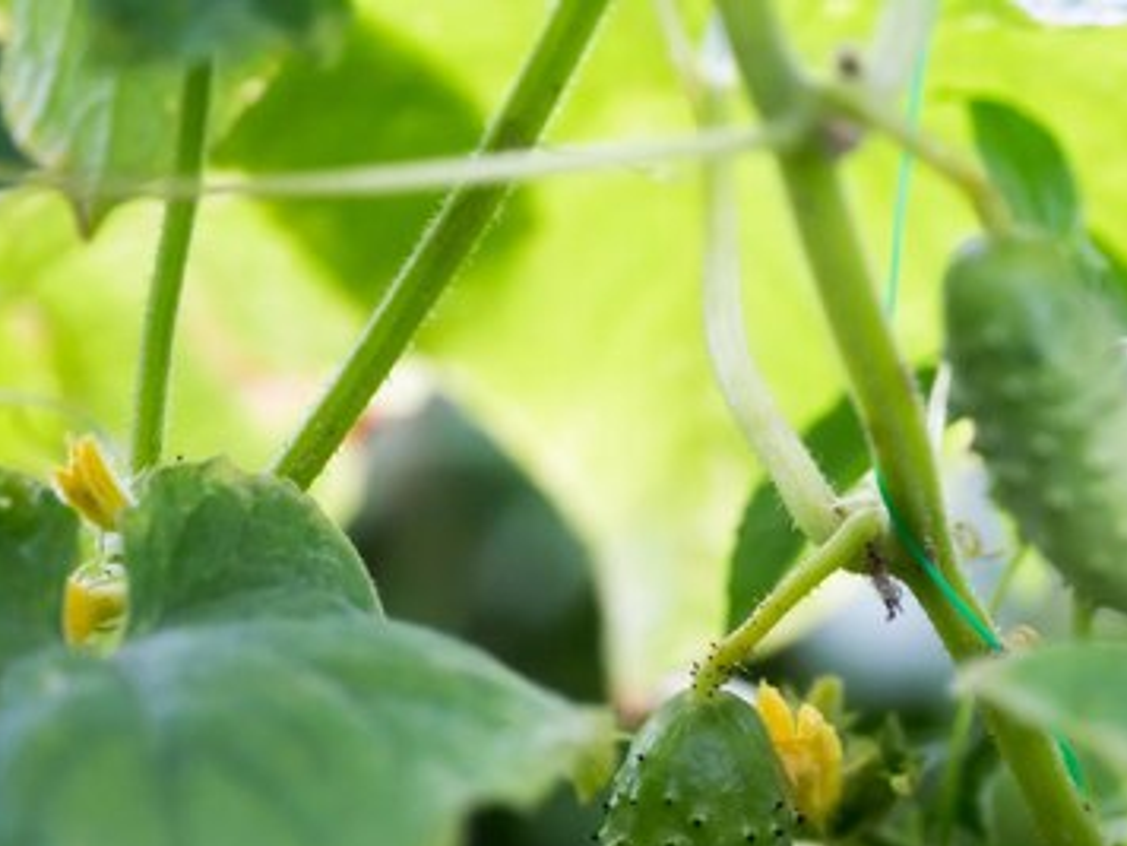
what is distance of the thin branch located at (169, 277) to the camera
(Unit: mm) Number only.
727
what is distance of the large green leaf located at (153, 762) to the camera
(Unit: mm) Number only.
530
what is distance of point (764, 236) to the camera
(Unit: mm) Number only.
1001
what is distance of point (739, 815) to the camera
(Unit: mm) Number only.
642
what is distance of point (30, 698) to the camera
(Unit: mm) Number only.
545
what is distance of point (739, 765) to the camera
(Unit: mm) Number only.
644
